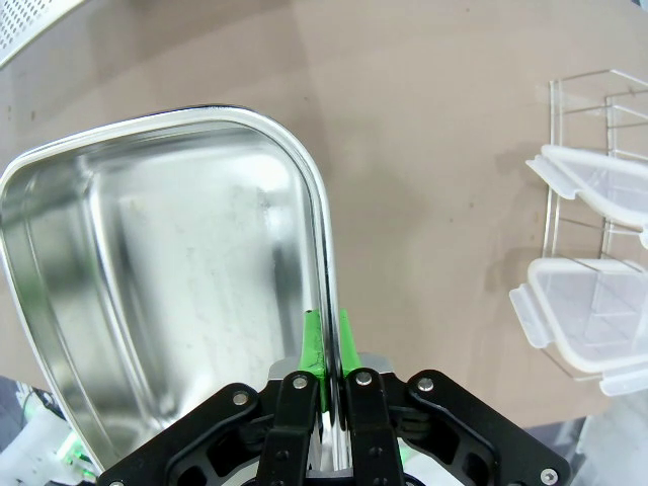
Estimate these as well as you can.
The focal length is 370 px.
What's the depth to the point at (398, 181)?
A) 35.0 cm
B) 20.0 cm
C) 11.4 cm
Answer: A)
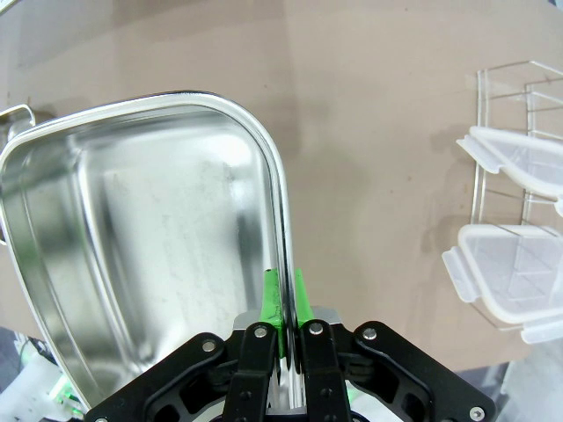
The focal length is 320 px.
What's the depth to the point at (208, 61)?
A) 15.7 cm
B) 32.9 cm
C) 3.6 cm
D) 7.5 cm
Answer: B)
